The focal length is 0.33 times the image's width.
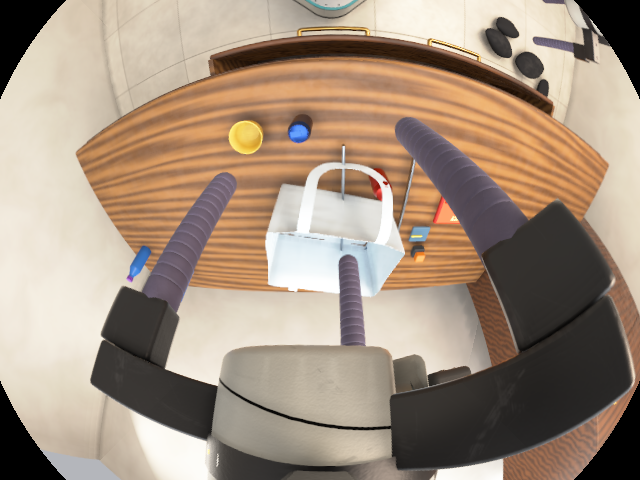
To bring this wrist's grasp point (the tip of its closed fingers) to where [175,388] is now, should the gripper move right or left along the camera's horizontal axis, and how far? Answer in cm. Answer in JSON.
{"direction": "left", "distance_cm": 4.4}

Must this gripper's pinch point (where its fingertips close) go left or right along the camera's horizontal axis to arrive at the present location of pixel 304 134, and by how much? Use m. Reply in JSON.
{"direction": "left", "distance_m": 0.037}

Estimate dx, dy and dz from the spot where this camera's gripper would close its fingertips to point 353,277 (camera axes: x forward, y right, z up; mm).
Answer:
(19, 22, -59)

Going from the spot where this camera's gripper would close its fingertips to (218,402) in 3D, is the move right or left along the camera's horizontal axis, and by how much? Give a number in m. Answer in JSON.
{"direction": "left", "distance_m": 0.029}

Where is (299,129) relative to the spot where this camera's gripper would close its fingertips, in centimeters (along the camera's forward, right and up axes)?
(26.4, -4.7, 20.3)

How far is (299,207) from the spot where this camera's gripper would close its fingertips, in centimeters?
43.0

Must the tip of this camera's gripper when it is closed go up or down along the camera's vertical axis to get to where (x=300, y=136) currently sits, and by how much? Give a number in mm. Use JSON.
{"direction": "up", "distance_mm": 191}

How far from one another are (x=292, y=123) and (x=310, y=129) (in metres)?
0.041

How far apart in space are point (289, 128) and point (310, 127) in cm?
4.7

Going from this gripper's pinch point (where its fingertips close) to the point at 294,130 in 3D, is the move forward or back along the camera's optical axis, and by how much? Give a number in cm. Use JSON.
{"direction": "forward", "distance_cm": 26.6}

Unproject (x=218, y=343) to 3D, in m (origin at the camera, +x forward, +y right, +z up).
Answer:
(1.122, -0.646, -0.659)

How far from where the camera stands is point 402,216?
0.656 meters

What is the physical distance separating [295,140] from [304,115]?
8.9cm

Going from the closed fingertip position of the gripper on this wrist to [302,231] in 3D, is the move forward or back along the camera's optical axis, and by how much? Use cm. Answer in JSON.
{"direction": "forward", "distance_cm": 32.9}

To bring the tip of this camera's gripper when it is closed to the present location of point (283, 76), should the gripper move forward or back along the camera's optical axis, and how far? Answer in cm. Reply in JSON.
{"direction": "forward", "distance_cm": 25.6}

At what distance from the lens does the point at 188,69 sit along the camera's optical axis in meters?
0.864

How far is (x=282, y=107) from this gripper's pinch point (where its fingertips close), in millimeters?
449

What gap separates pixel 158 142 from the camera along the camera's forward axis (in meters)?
0.487

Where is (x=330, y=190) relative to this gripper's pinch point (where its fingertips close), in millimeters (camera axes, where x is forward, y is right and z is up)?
(497, 29, 122)

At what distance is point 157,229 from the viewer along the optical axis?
2.509 ft
